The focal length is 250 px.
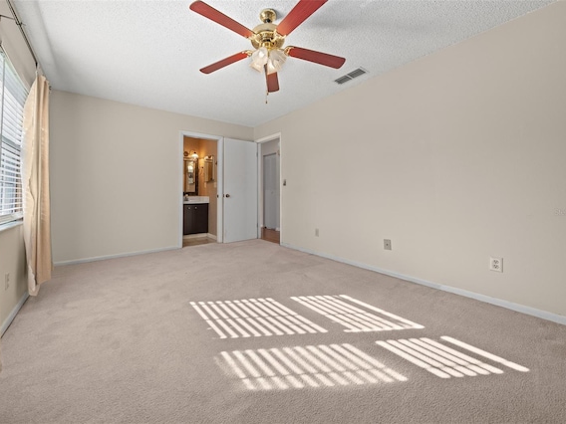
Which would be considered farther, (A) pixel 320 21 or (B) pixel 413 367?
(A) pixel 320 21

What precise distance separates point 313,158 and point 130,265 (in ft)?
10.2

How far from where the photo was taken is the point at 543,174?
2126 millimetres

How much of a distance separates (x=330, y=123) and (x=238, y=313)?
2.99 meters

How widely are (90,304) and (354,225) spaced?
306 centimetres

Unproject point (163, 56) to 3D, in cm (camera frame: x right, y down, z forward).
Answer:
(-126, -164, 262)

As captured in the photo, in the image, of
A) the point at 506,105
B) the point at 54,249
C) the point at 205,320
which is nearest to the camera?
the point at 205,320

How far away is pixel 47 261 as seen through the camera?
7.93 feet

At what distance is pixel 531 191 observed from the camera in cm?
218

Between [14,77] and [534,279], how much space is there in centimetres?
467

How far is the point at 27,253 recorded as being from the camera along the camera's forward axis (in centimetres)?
215

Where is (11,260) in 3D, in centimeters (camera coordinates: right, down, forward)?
(-217, 39, 192)

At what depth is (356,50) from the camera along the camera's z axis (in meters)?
2.64

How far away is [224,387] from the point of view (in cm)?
125

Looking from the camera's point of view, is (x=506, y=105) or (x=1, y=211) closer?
(x=1, y=211)

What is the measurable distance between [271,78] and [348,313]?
2181 millimetres

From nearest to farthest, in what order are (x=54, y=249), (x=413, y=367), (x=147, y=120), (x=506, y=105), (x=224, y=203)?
(x=413, y=367)
(x=506, y=105)
(x=54, y=249)
(x=147, y=120)
(x=224, y=203)

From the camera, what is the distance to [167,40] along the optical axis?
2344mm

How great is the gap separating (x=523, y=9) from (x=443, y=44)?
566mm

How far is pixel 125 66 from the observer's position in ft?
9.20

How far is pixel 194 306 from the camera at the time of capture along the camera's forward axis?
7.11 feet

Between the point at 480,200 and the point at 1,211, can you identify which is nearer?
the point at 1,211

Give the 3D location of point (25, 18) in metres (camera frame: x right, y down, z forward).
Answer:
(-2.13, -1.60, 2.00)
